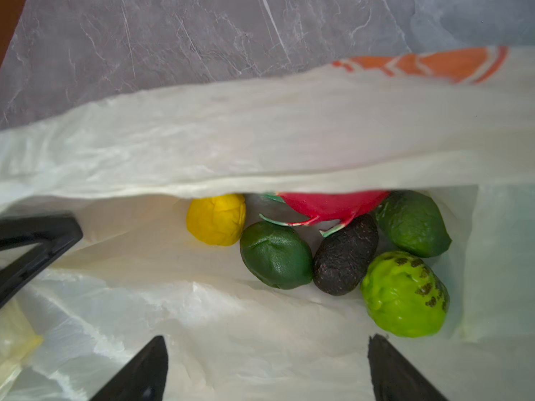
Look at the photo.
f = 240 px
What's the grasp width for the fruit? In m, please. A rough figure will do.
About 0.08 m.
